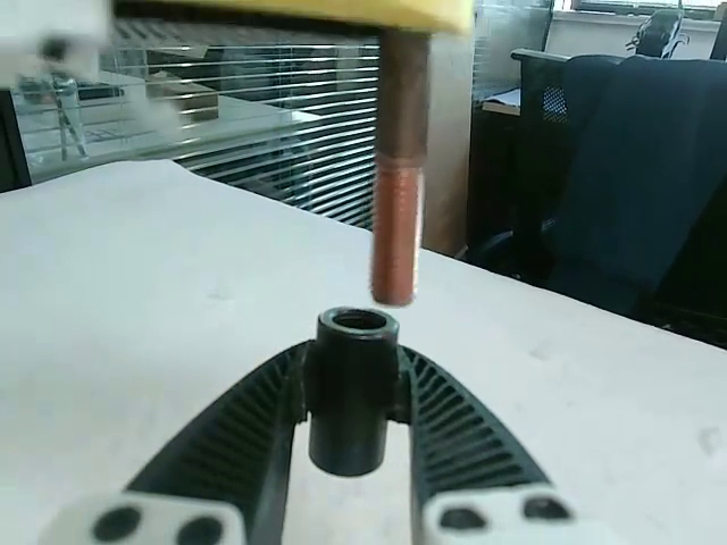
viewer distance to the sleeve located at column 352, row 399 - 12.4 centimeters
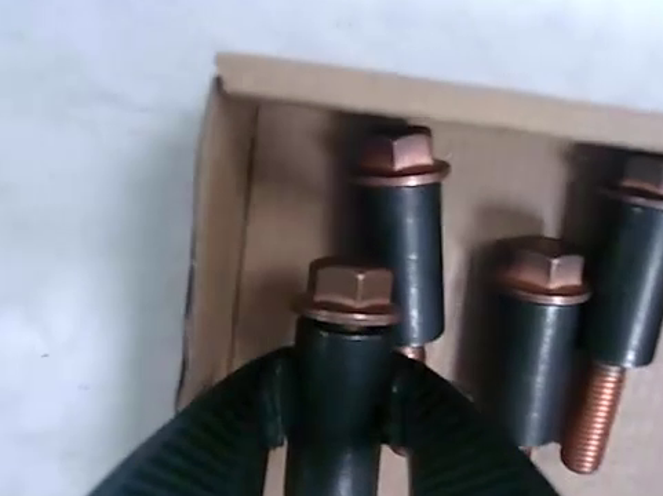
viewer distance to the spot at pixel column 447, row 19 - 13.7 centimeters
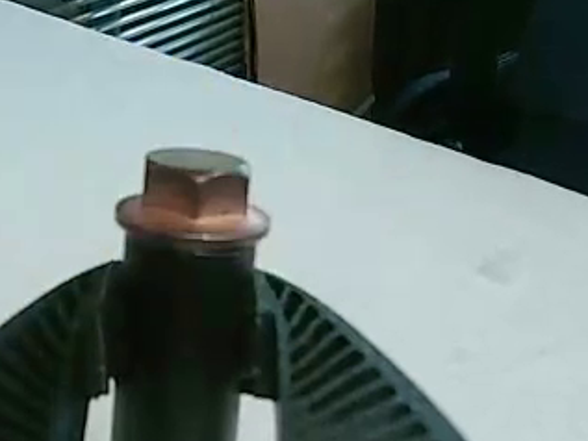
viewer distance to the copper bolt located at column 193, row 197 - 12.1 centimeters
